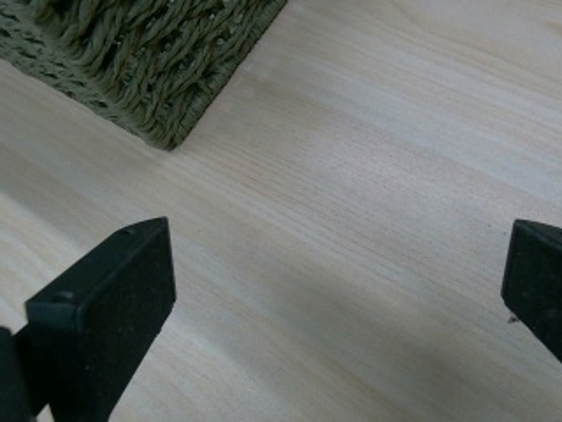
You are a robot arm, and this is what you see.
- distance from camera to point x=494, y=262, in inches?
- Roughly 4.7 inches.
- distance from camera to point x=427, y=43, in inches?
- Roughly 5.9 inches.
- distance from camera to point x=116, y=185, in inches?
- Roughly 6.4 inches.
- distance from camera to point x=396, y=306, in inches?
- Roughly 4.9 inches.
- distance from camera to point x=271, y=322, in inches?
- Roughly 5.2 inches.
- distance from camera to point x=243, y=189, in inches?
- Roughly 5.9 inches.
